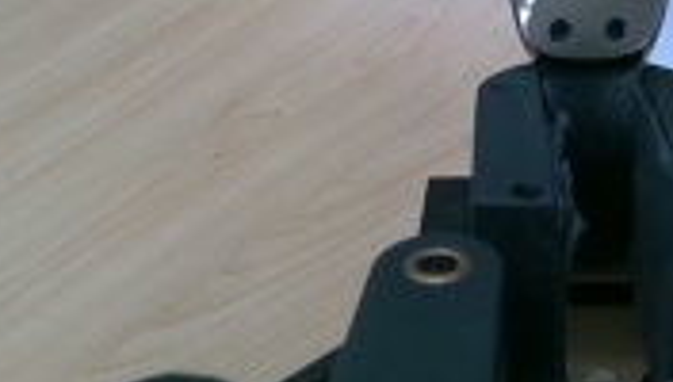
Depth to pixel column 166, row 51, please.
~40.1 centimeters.
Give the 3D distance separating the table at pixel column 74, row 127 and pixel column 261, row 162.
~9.3 centimeters.
